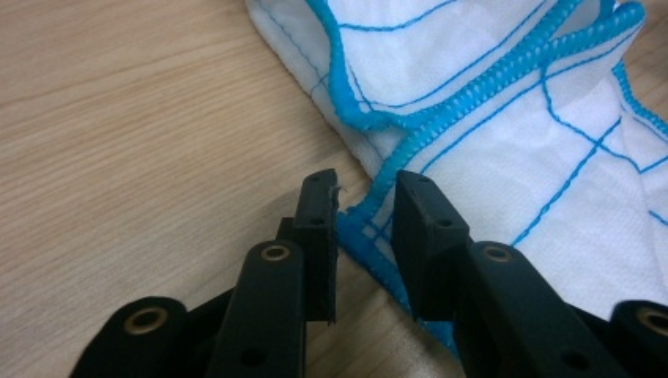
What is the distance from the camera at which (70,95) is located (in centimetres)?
12.5

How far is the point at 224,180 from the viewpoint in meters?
0.116

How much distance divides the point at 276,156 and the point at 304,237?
0.179ft

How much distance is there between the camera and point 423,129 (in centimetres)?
9.5

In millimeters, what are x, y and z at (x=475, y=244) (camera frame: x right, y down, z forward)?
(29, 11, 70)

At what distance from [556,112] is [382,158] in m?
0.062

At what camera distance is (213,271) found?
0.335 feet

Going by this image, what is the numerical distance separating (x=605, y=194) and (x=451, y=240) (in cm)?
5.5

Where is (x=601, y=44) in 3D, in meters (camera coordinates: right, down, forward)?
(0.084, -0.046, 0.107)

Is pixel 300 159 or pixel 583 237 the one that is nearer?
pixel 583 237

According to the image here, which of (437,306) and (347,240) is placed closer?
(437,306)

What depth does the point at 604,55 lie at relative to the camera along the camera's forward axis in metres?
0.112

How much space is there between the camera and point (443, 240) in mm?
71

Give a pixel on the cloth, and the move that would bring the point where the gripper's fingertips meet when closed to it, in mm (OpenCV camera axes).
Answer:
(504, 134), offset (40, -23, -15)

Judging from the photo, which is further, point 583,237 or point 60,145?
point 60,145

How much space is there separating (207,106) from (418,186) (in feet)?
0.286

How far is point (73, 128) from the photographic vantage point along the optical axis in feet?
0.390

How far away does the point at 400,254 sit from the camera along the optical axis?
0.286ft
